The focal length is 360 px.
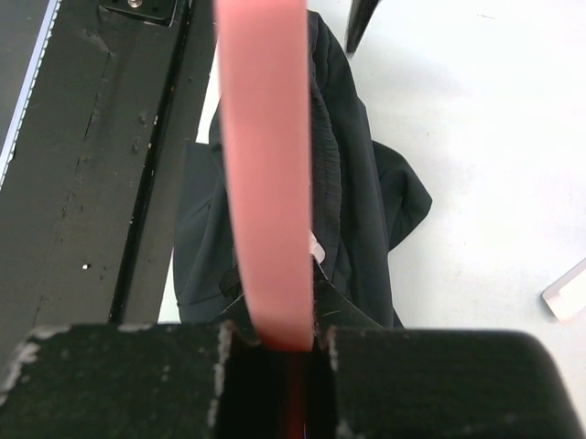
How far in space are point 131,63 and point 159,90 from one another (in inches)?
1.55

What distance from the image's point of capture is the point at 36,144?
0.334 metres

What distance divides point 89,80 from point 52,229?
150mm

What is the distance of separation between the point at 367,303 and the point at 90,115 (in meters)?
0.319

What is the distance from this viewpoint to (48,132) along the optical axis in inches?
13.30

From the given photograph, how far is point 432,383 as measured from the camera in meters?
0.031

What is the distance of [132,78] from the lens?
0.360 metres

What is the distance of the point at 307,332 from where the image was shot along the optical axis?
71mm

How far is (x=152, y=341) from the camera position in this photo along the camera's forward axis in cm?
3.4

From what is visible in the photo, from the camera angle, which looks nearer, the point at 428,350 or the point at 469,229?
the point at 428,350

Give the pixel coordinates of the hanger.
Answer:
(266, 183)

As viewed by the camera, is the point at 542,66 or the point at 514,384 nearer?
the point at 514,384

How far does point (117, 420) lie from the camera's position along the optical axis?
0.098 ft

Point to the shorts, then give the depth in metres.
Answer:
(362, 202), 0.307 metres

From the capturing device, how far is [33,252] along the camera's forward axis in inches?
12.54

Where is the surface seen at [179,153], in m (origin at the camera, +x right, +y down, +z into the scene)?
(-0.121, -0.070, 0.365)

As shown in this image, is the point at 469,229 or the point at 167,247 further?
the point at 469,229

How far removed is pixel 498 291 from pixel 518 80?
261 millimetres

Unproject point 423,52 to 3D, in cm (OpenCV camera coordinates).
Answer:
(15.1, -20.2, 42.3)
